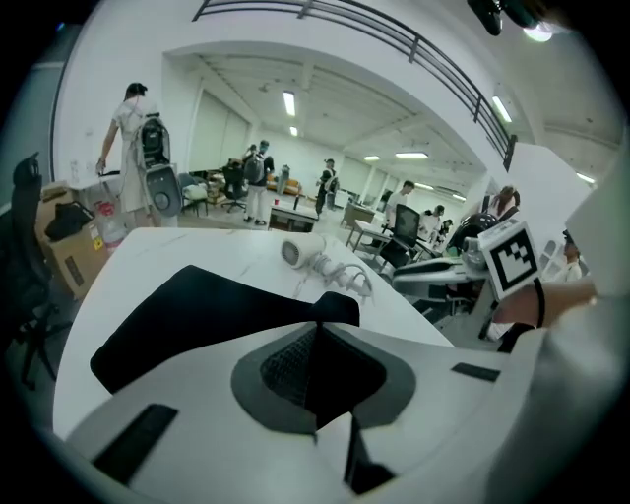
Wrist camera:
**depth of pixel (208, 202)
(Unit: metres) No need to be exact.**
3.1 m.

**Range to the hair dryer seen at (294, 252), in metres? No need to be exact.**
0.3 m.

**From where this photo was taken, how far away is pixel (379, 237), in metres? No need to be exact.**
2.1 m.

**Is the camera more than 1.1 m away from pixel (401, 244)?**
Yes.

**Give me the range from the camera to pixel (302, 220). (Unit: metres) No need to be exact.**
1.9 m.

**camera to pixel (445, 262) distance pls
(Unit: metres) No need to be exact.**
0.2 m.

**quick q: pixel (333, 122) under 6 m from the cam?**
Yes.

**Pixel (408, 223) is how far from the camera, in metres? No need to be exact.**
1.5 m.

